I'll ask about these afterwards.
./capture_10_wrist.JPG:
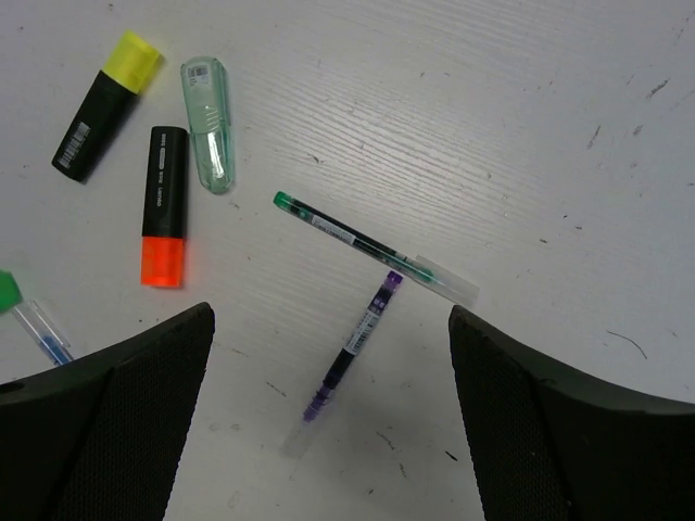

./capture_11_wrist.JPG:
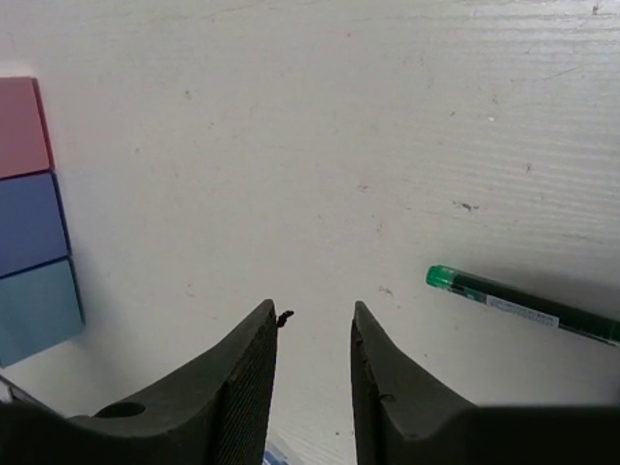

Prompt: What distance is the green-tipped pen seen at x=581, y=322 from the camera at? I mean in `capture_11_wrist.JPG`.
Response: 19.6 centimeters

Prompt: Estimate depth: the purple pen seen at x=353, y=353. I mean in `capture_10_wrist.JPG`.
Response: 27.0 centimeters

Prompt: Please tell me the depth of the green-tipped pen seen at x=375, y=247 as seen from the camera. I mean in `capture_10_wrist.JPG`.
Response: 26.8 centimeters

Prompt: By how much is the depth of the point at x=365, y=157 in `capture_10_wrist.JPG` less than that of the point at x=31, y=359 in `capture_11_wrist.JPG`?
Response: 33.4 centimeters

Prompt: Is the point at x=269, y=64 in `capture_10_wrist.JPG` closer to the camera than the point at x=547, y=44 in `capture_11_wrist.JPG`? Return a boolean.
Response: False

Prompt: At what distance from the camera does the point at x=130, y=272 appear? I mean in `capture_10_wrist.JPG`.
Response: 29.5 centimeters

